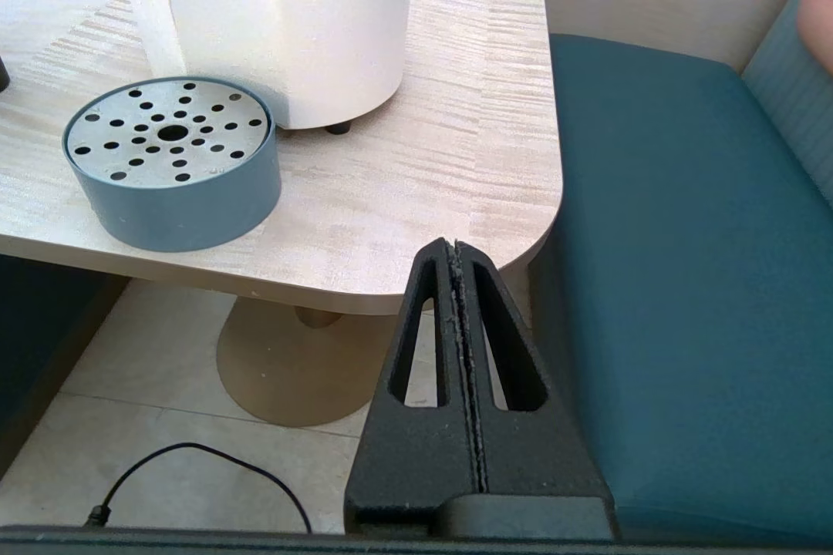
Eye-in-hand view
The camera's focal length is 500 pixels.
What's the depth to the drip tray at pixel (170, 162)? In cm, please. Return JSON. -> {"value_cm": 27.6}
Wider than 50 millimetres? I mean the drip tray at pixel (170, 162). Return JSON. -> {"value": true}
